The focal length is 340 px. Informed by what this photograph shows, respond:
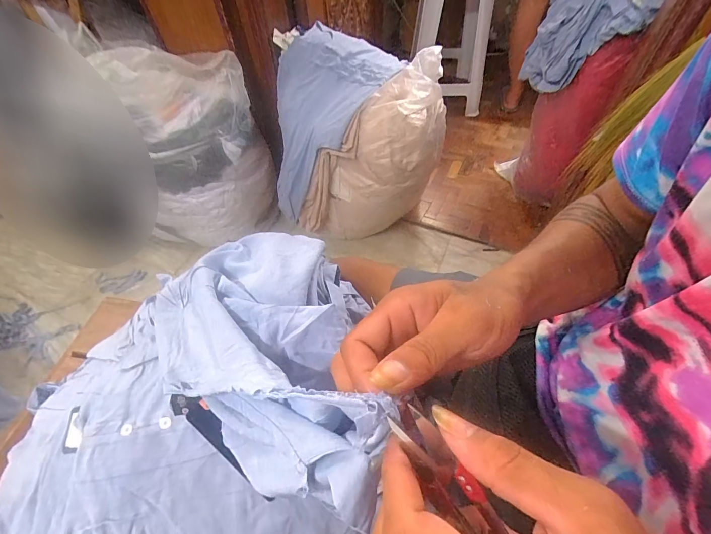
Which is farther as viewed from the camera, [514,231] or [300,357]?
[514,231]

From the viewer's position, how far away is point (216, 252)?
44.3 cm

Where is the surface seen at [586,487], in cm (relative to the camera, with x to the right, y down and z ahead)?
(9.2, 8.8, 13.4)

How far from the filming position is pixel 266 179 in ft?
4.079

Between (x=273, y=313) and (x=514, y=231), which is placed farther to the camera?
(x=514, y=231)

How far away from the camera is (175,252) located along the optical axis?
130.0 cm

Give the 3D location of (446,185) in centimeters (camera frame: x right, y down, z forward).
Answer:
(39.7, -35.5, 147.1)

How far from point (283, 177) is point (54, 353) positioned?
92.7 centimetres

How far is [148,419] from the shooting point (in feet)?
1.146

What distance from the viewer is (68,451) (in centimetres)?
34.9

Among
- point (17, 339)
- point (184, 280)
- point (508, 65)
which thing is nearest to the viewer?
point (184, 280)

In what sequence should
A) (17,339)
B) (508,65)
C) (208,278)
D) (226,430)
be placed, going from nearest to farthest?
1. (226,430)
2. (208,278)
3. (17,339)
4. (508,65)

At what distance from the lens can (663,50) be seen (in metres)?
0.658

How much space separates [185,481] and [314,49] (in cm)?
113.3

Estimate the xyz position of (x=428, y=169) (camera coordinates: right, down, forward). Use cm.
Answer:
(23.2, -31.0, 106.6)

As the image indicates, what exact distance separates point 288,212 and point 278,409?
0.955 metres

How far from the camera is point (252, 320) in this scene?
0.345 metres

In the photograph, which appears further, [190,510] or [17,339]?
[17,339]

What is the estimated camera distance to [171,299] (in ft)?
1.353

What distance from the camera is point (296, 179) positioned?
1061mm

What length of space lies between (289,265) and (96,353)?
11.41 inches

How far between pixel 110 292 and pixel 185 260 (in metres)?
0.272

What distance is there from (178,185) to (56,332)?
66.1cm
